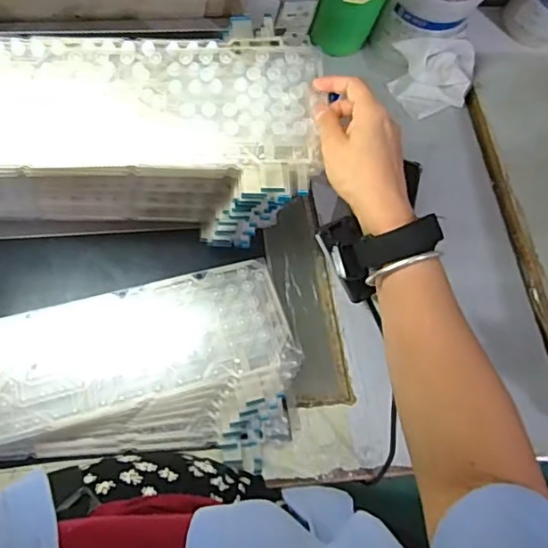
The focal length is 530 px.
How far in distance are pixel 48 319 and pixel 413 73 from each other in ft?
1.900

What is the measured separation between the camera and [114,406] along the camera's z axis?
1.769ft

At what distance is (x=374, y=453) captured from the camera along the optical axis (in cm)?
63.7

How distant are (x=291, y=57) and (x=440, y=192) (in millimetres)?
329

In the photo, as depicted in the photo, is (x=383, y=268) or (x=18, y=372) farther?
(x=18, y=372)

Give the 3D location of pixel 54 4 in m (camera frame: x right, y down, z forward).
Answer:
(-0.313, -0.385, 0.667)

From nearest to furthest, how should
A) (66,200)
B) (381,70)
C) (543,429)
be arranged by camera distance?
1. (66,200)
2. (543,429)
3. (381,70)

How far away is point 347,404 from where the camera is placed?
64.1 cm

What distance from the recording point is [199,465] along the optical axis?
0.495 meters

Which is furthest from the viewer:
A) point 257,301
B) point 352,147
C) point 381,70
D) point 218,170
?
point 381,70

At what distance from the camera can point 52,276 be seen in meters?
0.598

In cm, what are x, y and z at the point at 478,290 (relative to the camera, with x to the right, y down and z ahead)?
(24.0, 1.2, 71.0)

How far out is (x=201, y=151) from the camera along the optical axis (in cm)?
45.5

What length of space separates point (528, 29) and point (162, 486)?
0.793 m

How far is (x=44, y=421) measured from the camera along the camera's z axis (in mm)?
520

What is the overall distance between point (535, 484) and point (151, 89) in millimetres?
410

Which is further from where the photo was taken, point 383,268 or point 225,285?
point 225,285

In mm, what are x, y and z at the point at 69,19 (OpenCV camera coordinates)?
(-301, -375, 694)

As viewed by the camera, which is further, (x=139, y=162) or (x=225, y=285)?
(x=225, y=285)

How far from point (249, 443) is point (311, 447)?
0.069 meters

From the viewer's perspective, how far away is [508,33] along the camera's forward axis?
2.790 feet

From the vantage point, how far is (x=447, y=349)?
0.403 meters

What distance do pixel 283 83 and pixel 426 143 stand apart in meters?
0.341
